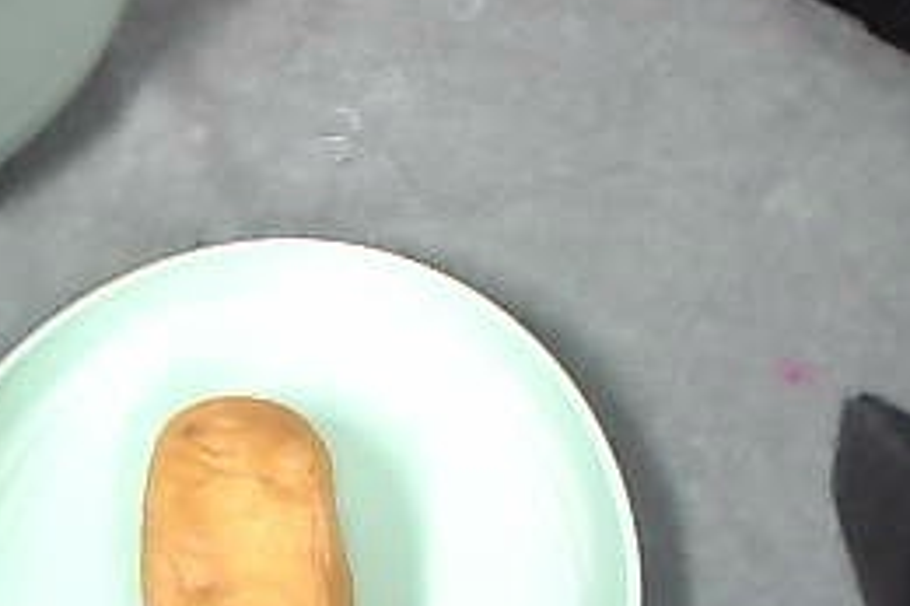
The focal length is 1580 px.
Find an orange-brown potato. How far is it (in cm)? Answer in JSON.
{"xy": [243, 565], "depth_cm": 38.4}
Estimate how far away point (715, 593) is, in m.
0.41
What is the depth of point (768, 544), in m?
0.42
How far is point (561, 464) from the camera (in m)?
0.43
